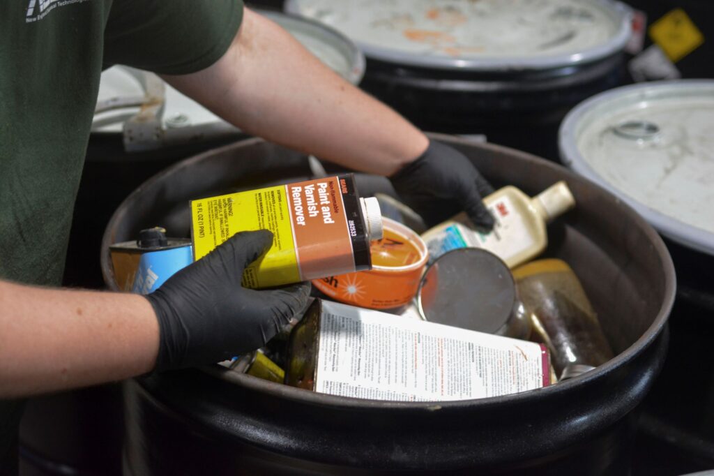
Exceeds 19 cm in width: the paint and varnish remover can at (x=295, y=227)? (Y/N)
N
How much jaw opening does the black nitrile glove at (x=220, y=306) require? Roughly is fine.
about 9 cm
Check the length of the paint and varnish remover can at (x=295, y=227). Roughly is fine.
about 16 cm
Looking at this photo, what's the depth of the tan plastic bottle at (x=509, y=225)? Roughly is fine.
about 123 cm
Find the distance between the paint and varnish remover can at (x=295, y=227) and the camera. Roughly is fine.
about 95 cm
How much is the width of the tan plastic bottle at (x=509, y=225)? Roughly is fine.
about 8 cm
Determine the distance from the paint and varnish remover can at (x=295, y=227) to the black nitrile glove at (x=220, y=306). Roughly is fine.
about 9 cm
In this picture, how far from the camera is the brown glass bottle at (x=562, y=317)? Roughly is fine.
about 116 cm
